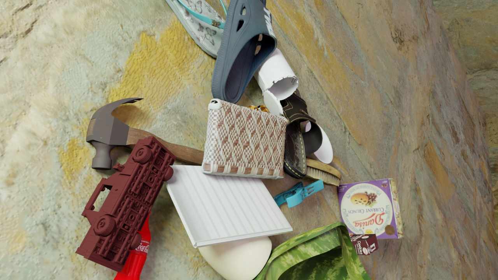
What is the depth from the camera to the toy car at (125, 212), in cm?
47.8
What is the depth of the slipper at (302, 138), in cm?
78.0
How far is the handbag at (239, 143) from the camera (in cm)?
63.4
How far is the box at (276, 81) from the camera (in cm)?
74.6
